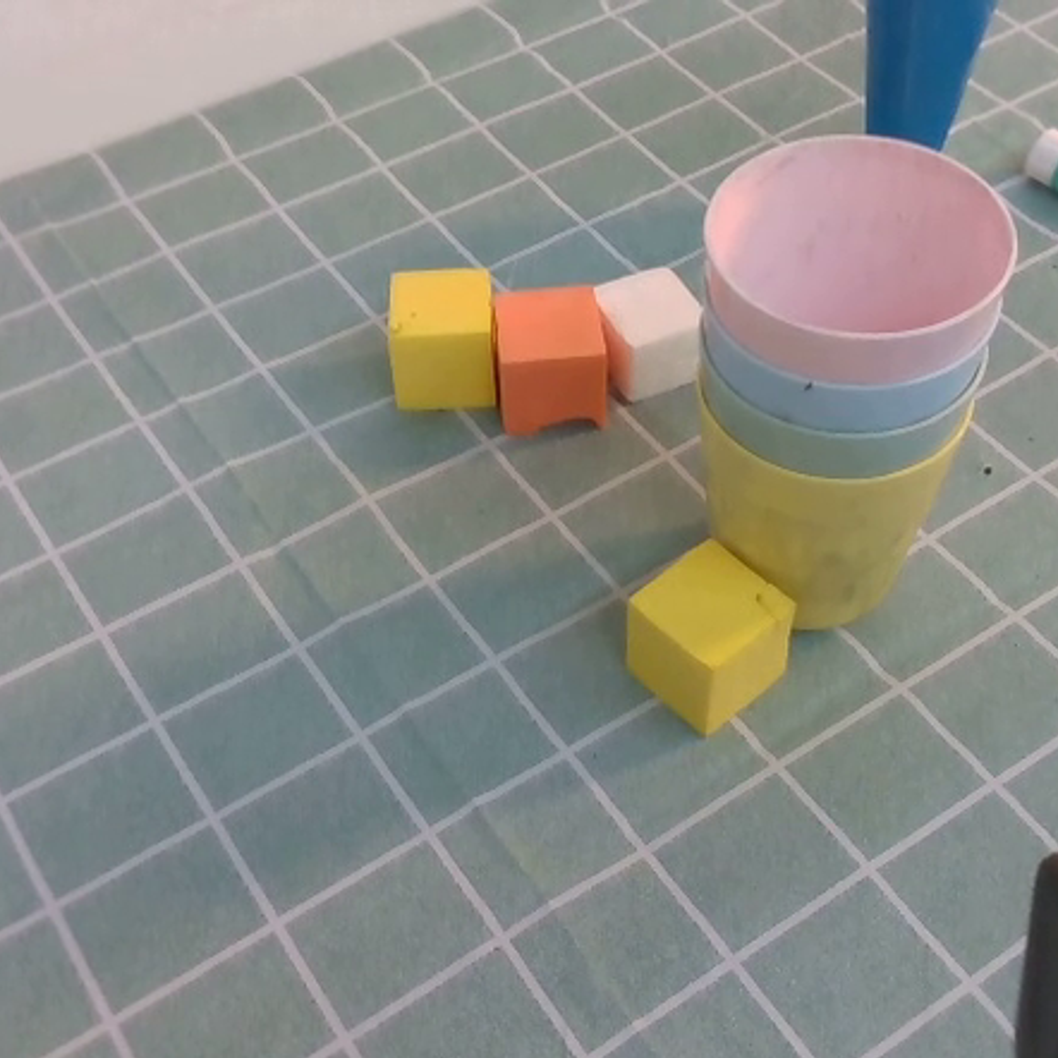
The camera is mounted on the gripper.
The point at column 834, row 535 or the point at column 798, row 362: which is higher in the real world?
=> the point at column 798, row 362
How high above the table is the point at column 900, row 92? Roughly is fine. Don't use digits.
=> seventy-one millimetres
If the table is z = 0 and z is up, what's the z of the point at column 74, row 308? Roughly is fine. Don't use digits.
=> zero millimetres
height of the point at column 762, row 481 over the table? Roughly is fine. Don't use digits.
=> eighty-one millimetres
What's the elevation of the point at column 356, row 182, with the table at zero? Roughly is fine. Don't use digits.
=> zero millimetres
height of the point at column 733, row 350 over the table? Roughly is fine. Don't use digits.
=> one hundred eighteen millimetres
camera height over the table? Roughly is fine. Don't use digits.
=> three hundred seventy-four millimetres
